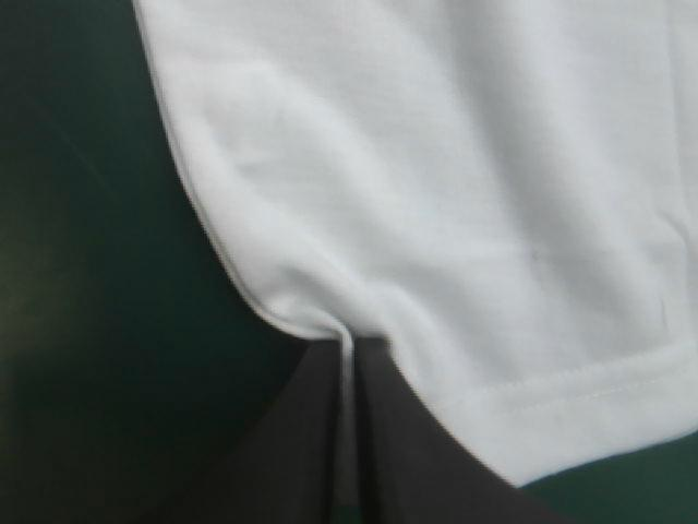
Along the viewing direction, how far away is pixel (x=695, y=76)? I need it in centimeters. Approx. 13.1 cm.
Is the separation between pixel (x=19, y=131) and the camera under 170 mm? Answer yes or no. Yes.
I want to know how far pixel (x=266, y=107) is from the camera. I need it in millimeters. Approx. 105 mm.
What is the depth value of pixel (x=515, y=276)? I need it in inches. Approx. 4.9 in.
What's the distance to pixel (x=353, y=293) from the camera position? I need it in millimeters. Approx. 113 mm.
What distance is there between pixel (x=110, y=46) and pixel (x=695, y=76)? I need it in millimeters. Approx. 131 mm.
